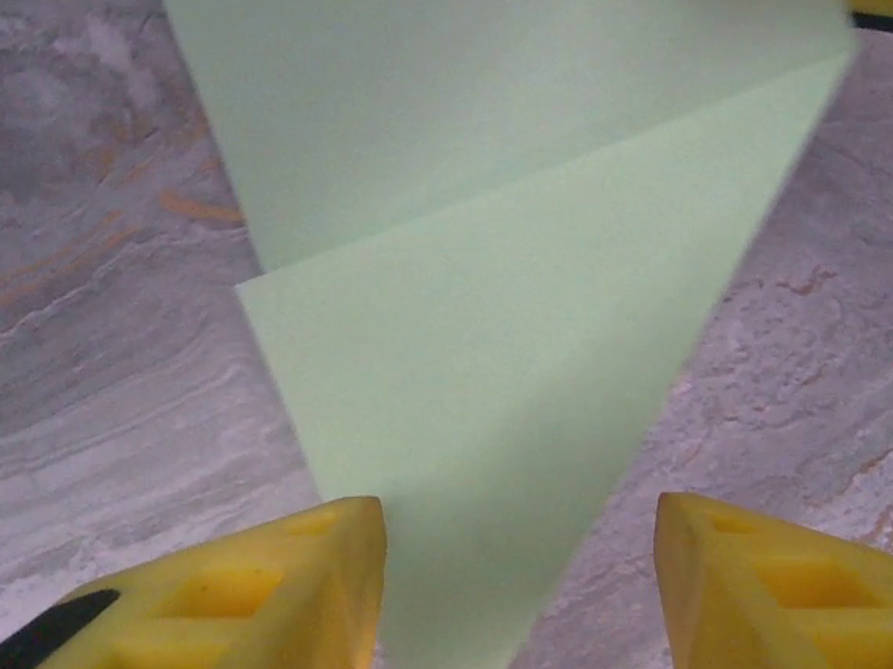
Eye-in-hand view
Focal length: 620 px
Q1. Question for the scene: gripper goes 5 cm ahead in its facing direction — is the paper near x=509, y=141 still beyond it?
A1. No

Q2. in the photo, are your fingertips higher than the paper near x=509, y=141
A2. No

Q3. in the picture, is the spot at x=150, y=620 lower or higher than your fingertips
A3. Lower

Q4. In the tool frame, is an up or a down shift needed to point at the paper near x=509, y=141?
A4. Up

